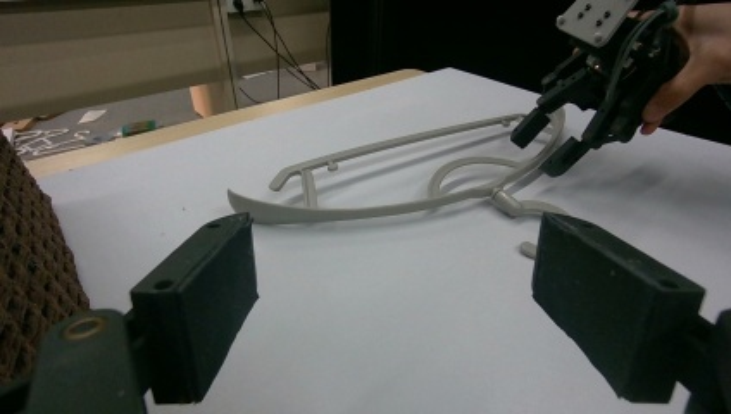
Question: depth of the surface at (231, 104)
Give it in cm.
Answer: Around 173.6 centimetres

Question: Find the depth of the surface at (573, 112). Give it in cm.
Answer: Around 51.0 centimetres

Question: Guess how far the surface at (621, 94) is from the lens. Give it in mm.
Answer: Around 310 millimetres

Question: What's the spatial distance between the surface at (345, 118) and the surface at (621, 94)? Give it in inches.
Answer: Around 11.9 inches

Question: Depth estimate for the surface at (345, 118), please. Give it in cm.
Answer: Around 49.3 centimetres

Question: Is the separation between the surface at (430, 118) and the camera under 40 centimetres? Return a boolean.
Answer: False

